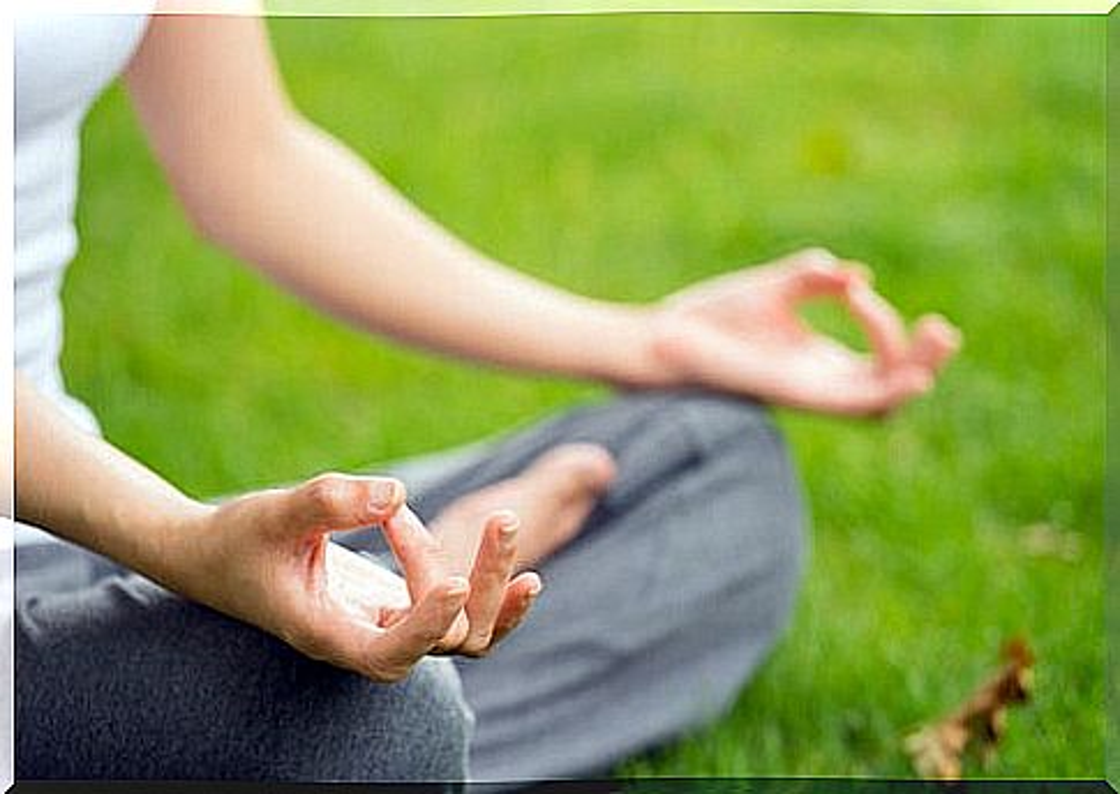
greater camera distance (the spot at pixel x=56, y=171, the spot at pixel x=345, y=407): The spot at pixel x=345, y=407
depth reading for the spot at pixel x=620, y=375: 2.49 m
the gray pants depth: 2.41 m
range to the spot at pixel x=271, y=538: 1.93 m
